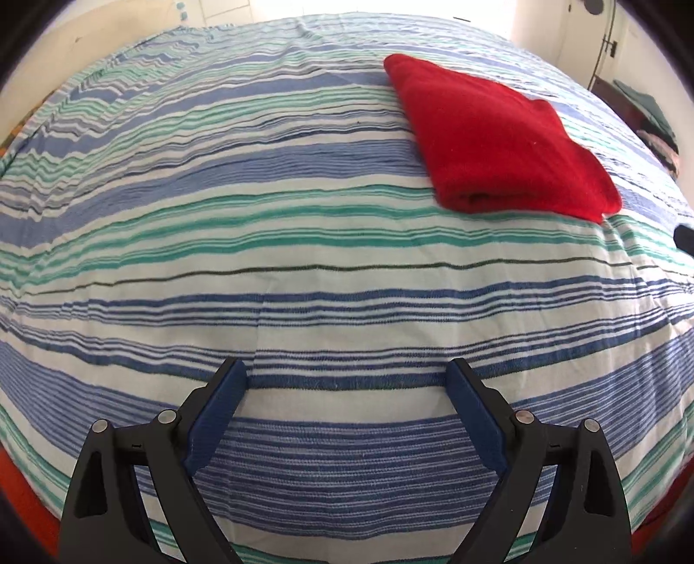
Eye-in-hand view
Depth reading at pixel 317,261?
5.3in
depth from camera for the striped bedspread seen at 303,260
5.4in
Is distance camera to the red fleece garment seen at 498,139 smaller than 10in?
Yes
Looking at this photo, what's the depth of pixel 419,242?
5.4in
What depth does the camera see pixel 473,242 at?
5.3in
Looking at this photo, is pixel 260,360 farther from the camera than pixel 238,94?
No
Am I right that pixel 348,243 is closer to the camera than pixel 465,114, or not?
Yes
